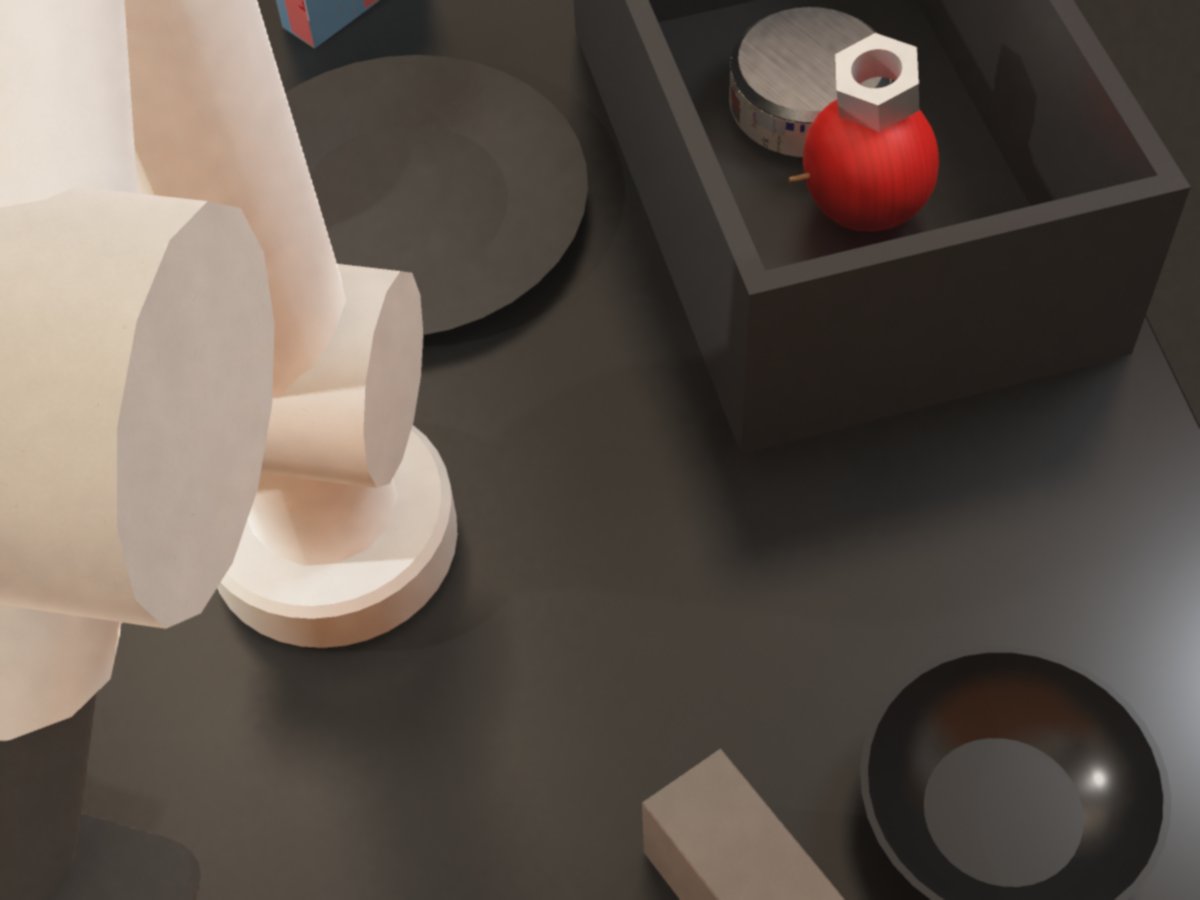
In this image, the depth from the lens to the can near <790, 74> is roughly nine hundred thirty-one millimetres.
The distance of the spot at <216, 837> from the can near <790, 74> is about four hundred seventy-nine millimetres.
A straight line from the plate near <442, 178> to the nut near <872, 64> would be two hundred thirty-three millimetres long.
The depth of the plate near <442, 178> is nine hundred forty-five millimetres.
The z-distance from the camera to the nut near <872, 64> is eight hundred sixty-seven millimetres.
